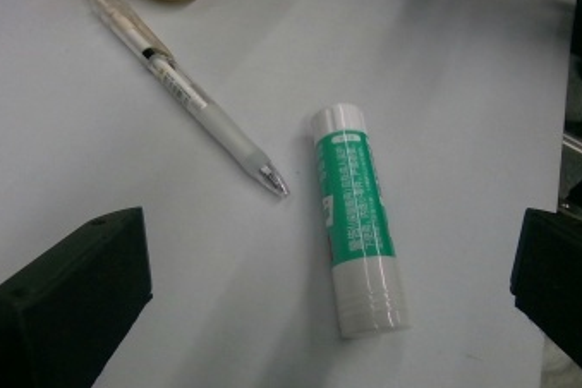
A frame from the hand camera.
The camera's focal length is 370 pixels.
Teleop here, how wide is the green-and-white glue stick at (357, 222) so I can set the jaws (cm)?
roughly 2.3 cm

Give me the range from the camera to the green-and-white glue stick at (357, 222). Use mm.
roughly 142 mm

